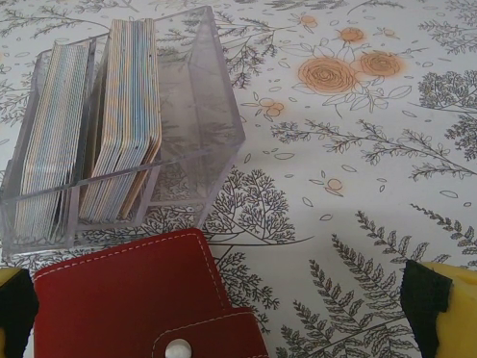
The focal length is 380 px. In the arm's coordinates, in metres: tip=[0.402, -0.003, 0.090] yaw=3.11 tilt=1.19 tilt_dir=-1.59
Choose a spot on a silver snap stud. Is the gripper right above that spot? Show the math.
Silver snap stud: at (178, 354)
Spot straight below the gripper: (224, 348)
Offset right in the image ≈ -0.016 m
Offset up in the image ≈ -0.003 m
Image right, in the arm's axes = (cos(yaw), sin(yaw)) = (cos(3.11), sin(3.11)) = (-1.000, 0.032)
Image up, in the arm's axes = (-sin(yaw), cos(yaw)) = (-0.032, -1.000)
Move = offset right × image right + offset up × image up = -0.016 × (-1.000, 0.032) + (-0.003) × (-0.032, -1.000) = (0.016, 0.002) m
New position = tip + move = (0.402, -0.003) + (0.016, 0.002) = (0.418, -0.001) m
Distance to move = √(0.016² + 0.002²) = 0.016 m
Lined up (within 0.02 m)? 0.016 < 0.02, so yes
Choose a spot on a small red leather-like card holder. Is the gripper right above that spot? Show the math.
Small red leather-like card holder: at (135, 294)
Spot straight below the gripper: (224, 348)
Offset right in the image ≈ -0.035 m
Offset up in the image ≈ 0.020 m
Image right, in the arm's axes = (cos(yaw), sin(yaw)) = (cos(3.11), sin(3.11)) = (-1.000, 0.032)
Image up, in the arm's axes = (-sin(yaw), cos(yaw)) = (-0.032, -1.000)
Move = offset right × image right + offset up × image up = -0.035 × (-1.000, 0.032) + 0.020 × (-0.032, -1.000) = (0.034, -0.021) m
New position = tip + move = (0.402, -0.003) + (0.034, -0.021) = (0.436, -0.024) m
Distance to move = √(0.034² + (-0.021)²) = 0.040 m
Lined up (within 0.02 m)? 0.040 ≥ 0.02, so no
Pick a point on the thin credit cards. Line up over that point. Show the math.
Thin credit cards: at (129, 116)
Spot straight below the gripper: (224, 348)
Offset right in the image ≈ -0.034 m
Offset up in the image ≈ 0.071 m
Image right, in the arm's axes = (cos(yaw), sin(yaw)) = (cos(3.11), sin(3.11)) = (-1.000, 0.032)
Image up, in the arm's axes = (-sin(yaw), cos(yaw)) = (-0.032, -1.000)
Move = offset right × image right + offset up × image up = -0.034 × (-1.000, 0.032) + 0.071 × (-0.032, -1.000) = (0.032, -0.072) m
New position = tip + move = (0.402, -0.003) + (0.032, -0.072) = (0.434, -0.075) m
Distance to move = √(0.032² + (-0.072)²) = 0.079 m
Lined up already (within 0.02 m)? 0.079 ≥ 0.02, so no
